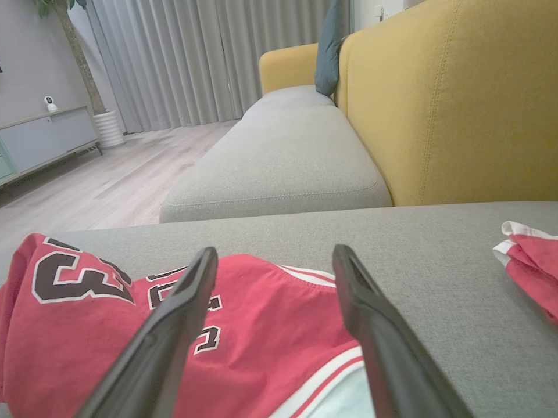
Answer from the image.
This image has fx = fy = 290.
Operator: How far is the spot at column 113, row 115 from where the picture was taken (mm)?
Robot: 3285 millimetres
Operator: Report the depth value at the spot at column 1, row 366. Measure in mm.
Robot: 194 millimetres
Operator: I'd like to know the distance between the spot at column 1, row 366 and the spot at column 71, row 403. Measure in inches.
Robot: 2.8 inches
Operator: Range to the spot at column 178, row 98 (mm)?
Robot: 3800 millimetres
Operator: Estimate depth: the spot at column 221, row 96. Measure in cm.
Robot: 375.3 centimetres
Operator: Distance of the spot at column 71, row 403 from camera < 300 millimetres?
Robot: yes
